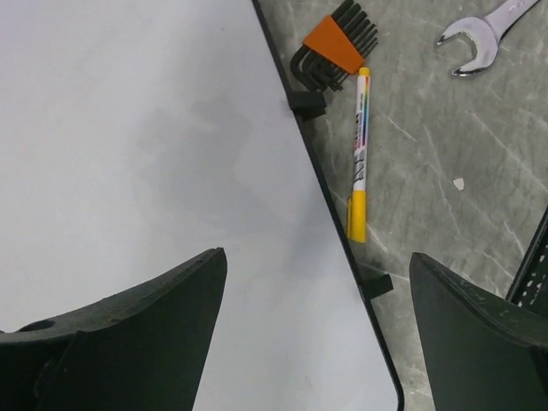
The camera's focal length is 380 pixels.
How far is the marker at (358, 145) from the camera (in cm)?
31.0
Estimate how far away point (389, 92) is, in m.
0.317
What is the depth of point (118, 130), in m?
0.232
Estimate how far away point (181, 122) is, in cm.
25.1
